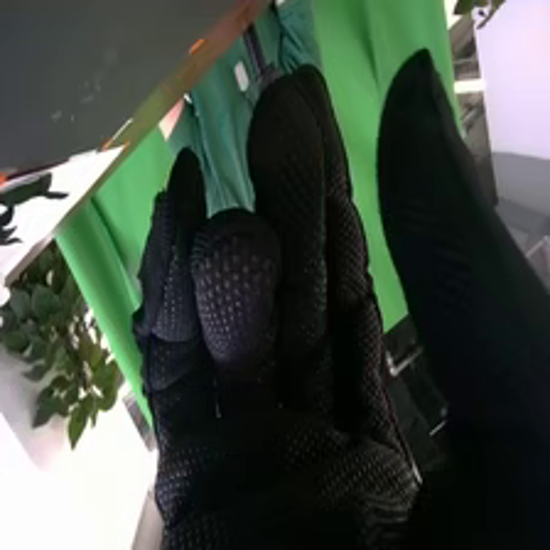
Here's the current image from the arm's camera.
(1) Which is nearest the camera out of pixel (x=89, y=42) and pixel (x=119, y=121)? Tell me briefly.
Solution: Pixel (x=89, y=42).
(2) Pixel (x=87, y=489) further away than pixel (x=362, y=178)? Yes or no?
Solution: Yes
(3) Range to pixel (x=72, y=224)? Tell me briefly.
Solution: 1.28m or so.
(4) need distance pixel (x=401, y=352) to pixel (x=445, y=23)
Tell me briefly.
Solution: My estimate is 1.84m.
